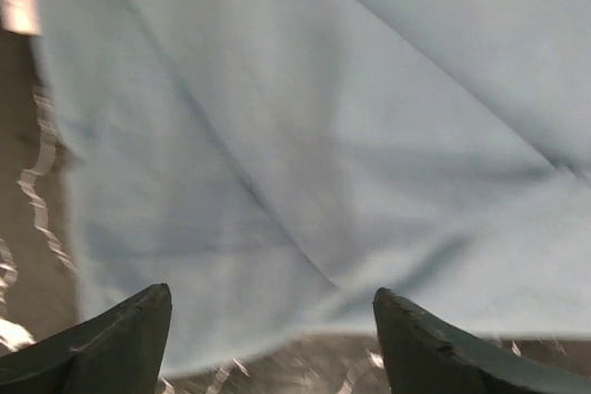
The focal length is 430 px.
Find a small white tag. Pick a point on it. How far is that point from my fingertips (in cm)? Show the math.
Where the fingertips would meet: pixel (272, 301), depth ≈ 14.9 cm
Small white tag: pixel (19, 16), depth ≈ 16.5 cm
Forward = object depth − fingertip depth = 16.5 − 14.9 = 1.6 cm
Right of the fingertips ≈ -9.8 cm
Down from the fingertips ≈ -10.8 cm
Distance = √(forward² + right² + down²) = √(1.6² + (-9.8)² + (-10.8)²) = 14.7 cm
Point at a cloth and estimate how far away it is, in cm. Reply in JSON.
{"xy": [294, 145], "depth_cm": 18.6}
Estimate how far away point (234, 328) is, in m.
0.210
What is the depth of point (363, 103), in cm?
18.4
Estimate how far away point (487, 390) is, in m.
0.071
